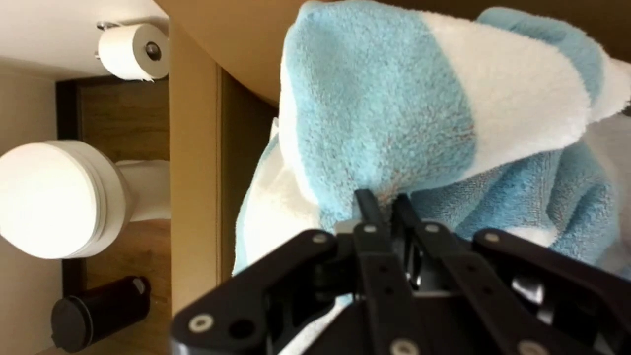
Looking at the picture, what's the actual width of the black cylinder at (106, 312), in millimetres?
190 mm.

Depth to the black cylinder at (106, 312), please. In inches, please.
54.0 in.

